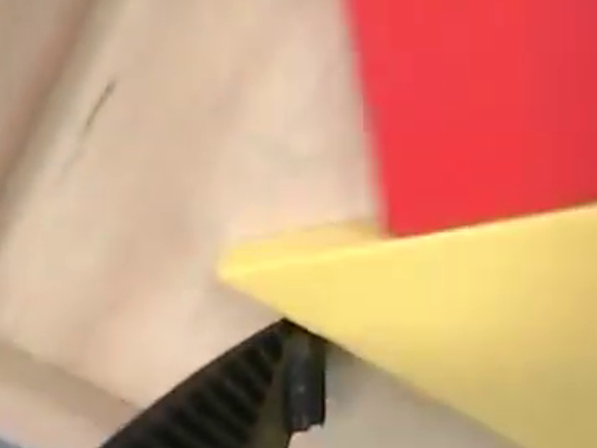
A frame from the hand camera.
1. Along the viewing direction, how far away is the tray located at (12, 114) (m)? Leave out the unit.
0.113
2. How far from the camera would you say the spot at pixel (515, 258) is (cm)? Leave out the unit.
11.4
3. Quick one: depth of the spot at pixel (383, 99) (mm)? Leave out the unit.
107
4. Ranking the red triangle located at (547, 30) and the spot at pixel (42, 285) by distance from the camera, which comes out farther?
spot at pixel (42, 285)
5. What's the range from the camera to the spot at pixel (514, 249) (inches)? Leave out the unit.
4.5
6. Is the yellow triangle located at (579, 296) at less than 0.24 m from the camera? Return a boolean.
true
